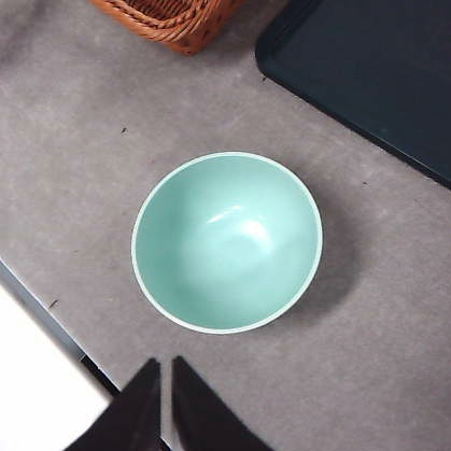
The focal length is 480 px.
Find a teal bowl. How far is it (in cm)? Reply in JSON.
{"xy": [228, 240], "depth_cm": 35.2}
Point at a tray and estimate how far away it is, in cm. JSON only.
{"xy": [396, 90], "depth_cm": 35.2}
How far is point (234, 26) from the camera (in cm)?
41.3
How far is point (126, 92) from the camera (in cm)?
42.6
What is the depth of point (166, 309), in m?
0.299
